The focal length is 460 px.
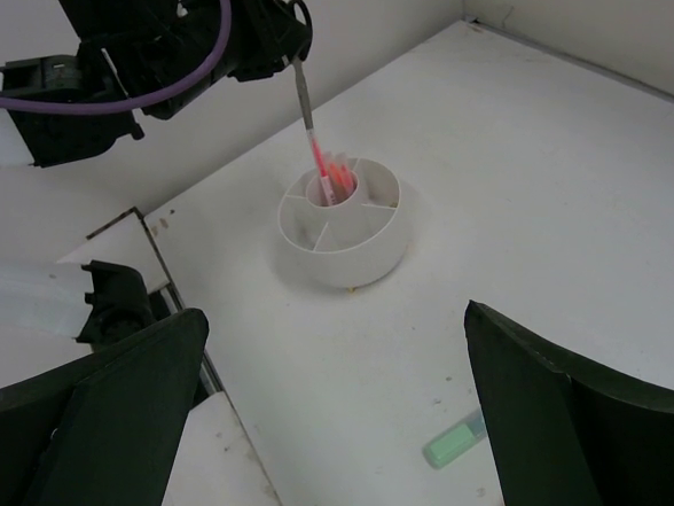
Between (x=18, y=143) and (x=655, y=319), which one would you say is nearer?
(x=18, y=143)

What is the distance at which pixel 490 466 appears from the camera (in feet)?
1.330

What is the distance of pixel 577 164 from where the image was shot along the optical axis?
1.917 ft

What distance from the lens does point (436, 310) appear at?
1.689ft

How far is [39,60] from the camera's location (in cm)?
34.7

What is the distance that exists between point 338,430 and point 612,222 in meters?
0.395

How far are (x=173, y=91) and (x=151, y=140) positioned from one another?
1.388 feet

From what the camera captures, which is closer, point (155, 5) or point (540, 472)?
point (540, 472)

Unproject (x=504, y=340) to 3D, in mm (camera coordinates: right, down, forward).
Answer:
(41, 22, 110)

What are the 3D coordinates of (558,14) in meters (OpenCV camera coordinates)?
(0.359, -0.386, 0.717)

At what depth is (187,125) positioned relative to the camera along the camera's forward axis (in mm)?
744

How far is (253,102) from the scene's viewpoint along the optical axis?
0.783 metres

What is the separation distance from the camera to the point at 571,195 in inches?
21.99

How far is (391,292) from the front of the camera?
54.6 cm

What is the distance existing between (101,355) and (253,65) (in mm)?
377

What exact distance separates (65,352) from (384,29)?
74.9 centimetres

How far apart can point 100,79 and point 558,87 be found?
0.632m

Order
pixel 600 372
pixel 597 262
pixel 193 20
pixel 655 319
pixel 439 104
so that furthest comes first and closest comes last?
pixel 439 104, pixel 597 262, pixel 655 319, pixel 193 20, pixel 600 372

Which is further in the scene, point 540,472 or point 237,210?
point 237,210

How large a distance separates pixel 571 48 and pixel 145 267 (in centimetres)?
76.7

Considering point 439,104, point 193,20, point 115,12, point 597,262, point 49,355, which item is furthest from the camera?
point 439,104

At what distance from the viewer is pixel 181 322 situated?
0.427ft

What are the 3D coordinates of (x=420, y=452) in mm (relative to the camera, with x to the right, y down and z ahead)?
(80, 192, 430)
